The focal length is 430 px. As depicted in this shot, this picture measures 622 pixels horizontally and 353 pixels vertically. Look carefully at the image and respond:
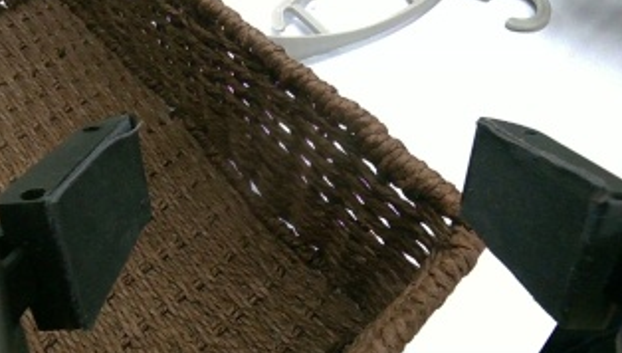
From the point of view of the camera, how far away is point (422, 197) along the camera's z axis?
13.9cm

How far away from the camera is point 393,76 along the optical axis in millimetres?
336

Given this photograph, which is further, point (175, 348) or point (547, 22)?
point (547, 22)

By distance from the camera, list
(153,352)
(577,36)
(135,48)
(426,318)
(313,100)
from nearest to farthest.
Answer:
(426,318), (313,100), (153,352), (135,48), (577,36)

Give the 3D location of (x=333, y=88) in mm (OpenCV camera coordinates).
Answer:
(8, -31, 151)

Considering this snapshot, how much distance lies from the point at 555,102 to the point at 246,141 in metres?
0.255

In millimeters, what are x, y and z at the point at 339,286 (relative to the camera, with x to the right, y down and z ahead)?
(15, 59, 232)

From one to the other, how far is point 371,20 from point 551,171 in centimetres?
31.9

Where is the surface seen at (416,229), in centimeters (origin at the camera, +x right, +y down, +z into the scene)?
(3.6, 1.8, 15.0)

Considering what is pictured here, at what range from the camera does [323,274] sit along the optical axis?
23.5 centimetres

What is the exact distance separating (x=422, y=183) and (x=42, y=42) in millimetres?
304

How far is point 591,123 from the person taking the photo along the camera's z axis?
0.333 metres

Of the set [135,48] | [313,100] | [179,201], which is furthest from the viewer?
[135,48]

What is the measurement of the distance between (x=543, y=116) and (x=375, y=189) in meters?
0.236

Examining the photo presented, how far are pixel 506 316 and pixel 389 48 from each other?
8.55 inches

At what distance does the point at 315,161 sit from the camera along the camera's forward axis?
17.6 cm

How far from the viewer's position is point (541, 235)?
0.274 ft

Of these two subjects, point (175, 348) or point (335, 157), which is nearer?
point (335, 157)

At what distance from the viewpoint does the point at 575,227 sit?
0.249 ft

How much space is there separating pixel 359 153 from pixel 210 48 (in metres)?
0.089

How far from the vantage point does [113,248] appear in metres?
0.085

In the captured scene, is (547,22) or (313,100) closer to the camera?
(313,100)

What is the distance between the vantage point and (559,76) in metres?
0.359
